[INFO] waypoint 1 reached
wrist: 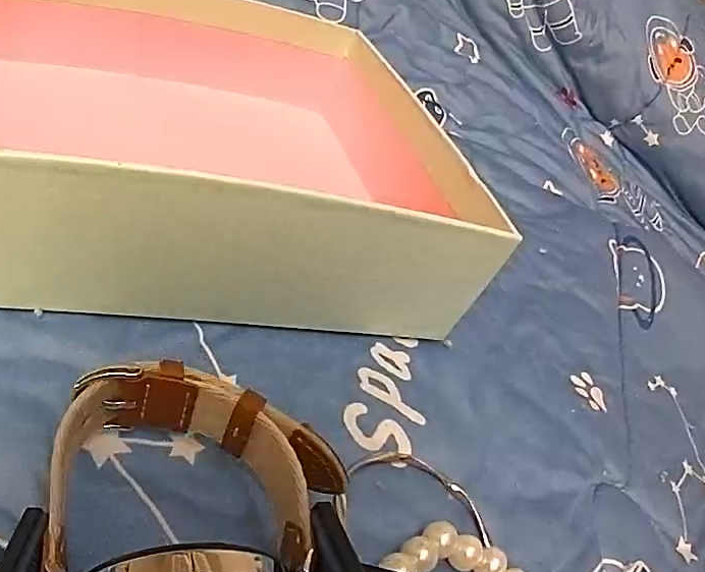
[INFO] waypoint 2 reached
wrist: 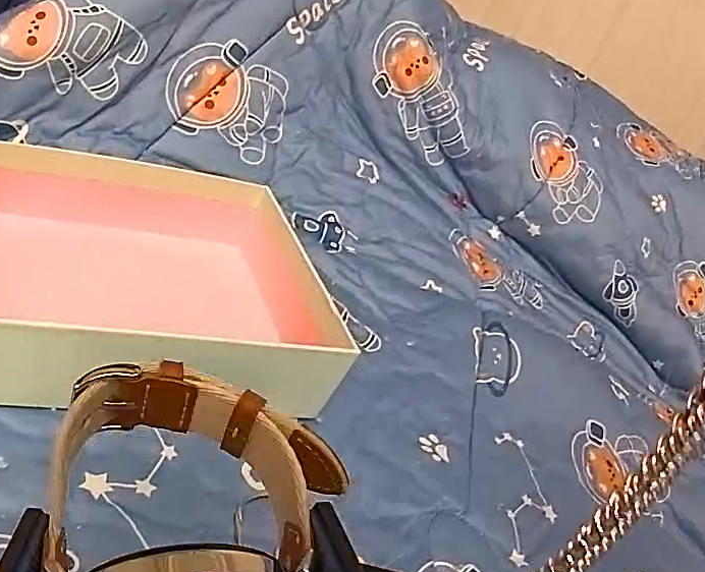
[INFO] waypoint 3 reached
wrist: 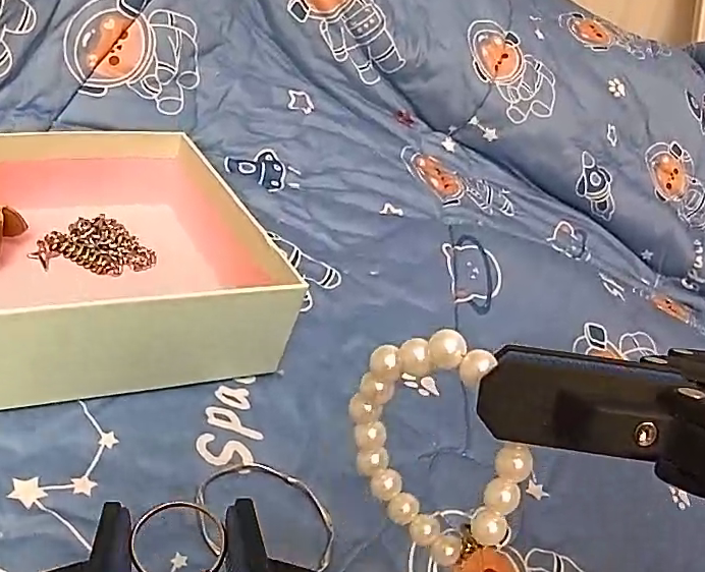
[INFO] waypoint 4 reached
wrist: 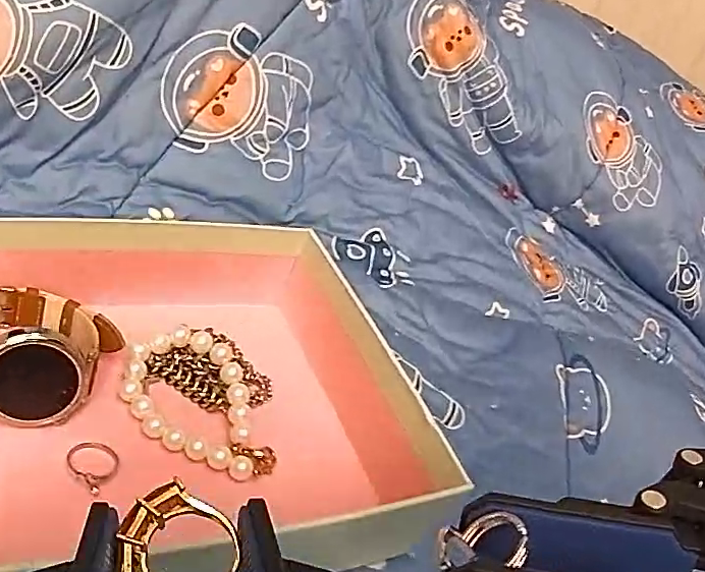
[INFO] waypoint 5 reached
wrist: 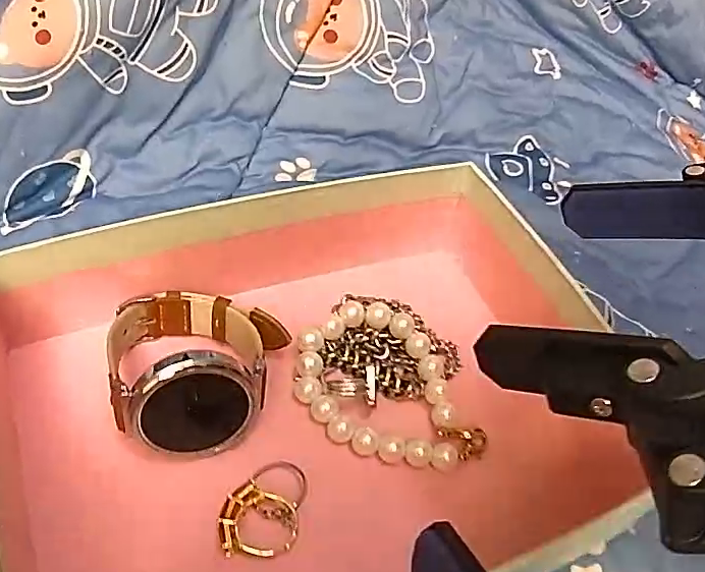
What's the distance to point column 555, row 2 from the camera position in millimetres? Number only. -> 382
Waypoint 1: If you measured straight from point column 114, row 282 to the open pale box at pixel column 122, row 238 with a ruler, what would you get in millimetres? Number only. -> 15
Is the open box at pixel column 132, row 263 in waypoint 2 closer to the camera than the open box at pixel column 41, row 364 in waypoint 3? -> No.
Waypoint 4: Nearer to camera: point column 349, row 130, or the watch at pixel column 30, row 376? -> watch at pixel column 30, row 376
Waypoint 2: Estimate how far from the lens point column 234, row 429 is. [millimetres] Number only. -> 131
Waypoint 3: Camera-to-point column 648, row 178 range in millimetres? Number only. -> 645
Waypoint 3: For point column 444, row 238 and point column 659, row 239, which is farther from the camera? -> point column 659, row 239
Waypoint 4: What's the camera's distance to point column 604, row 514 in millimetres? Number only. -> 131
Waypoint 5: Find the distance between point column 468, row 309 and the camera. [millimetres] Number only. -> 263
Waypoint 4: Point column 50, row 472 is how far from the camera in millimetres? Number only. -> 194
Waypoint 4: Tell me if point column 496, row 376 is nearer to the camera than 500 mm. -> Yes.
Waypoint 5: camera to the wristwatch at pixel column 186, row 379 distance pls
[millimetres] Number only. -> 176
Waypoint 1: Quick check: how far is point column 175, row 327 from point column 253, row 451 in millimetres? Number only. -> 51
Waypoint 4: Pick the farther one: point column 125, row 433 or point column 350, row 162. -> point column 350, row 162
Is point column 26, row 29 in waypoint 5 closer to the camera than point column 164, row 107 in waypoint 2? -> Yes.
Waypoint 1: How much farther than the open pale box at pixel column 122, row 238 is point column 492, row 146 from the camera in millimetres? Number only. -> 258
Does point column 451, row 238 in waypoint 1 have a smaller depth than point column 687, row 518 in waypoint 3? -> Yes.
